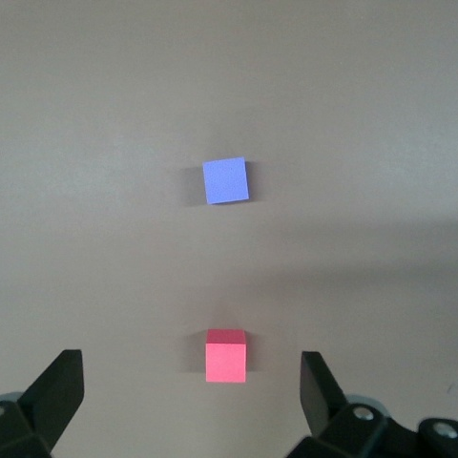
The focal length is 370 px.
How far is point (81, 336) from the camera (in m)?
0.618
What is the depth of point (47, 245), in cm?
60.3
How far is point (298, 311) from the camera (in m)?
0.606
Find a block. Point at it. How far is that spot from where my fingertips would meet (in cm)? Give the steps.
Where the fingertips would meet: pixel (191, 372), depth ≈ 16.4 cm
Block: pixel (225, 343), depth ≈ 55.7 cm
Ahead = object depth − fingertip depth = 55.7 − 16.4 = 39.3 cm
Right of the fingertips ≈ 2.7 cm
Down from the fingertips ≈ 10.5 cm
Straight-line distance = √(ahead² + right² + down²) = √(39.3² + 2.7² + 10.5²) = 40.8 cm
